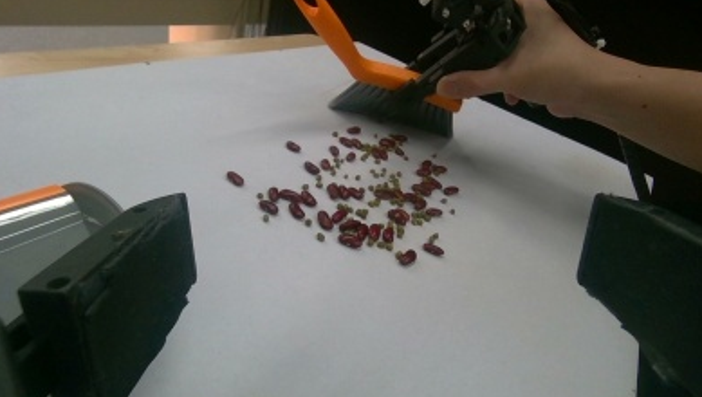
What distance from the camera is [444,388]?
196 millimetres

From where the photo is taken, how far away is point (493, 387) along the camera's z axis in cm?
20.4

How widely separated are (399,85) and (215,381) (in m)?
0.313

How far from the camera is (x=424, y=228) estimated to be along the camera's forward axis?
0.302m

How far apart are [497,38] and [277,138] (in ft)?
0.665

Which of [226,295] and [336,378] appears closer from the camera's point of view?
[336,378]

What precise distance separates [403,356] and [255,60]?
1.391 feet

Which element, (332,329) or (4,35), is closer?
(332,329)

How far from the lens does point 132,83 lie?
369 millimetres

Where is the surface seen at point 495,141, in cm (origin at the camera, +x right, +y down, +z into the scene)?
(17.8, -7.0, 48.8)

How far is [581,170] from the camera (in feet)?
1.582

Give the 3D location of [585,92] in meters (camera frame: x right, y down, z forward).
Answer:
(0.191, -0.086, 0.321)

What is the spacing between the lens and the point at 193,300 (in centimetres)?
19.8

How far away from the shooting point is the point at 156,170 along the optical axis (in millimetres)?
274

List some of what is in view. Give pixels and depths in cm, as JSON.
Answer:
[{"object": "brush", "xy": [394, 85], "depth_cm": 39.3}]

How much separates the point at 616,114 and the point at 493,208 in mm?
122

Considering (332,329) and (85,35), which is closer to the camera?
(332,329)

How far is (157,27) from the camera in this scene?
148.1cm
